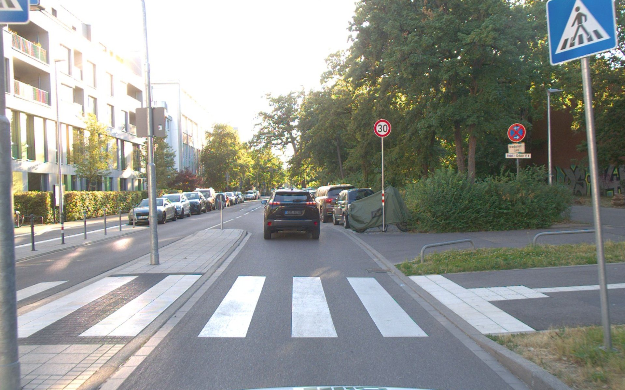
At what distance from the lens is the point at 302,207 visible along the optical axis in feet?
52.0

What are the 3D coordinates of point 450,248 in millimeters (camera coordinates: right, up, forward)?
(2961, -1213, 11710)

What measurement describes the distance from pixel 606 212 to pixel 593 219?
2.90 m

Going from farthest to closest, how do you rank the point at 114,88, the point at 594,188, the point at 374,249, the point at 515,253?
the point at 114,88 → the point at 594,188 → the point at 374,249 → the point at 515,253

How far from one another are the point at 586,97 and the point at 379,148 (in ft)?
46.9

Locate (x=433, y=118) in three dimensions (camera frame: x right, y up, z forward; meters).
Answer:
(4.03, 2.42, 18.21)

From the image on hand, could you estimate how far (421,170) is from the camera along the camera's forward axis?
26.2m

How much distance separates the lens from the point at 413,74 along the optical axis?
65.6ft

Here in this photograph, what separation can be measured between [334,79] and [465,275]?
2465 cm

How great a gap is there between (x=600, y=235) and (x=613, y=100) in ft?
61.5

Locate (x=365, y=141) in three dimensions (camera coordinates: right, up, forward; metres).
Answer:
(3.03, 3.01, 33.00)

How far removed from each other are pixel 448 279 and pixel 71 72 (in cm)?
4078

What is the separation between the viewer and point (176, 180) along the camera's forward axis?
6825cm

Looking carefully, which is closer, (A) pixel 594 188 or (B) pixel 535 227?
(B) pixel 535 227

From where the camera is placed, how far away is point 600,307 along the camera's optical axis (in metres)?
6.56

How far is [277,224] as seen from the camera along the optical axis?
1571 cm

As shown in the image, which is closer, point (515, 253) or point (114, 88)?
point (515, 253)

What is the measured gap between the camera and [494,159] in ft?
136

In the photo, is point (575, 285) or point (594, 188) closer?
point (575, 285)

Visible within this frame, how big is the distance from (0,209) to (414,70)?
24550 millimetres

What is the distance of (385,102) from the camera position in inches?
965

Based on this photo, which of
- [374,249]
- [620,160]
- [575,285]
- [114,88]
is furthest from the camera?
[114,88]

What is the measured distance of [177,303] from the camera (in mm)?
7260
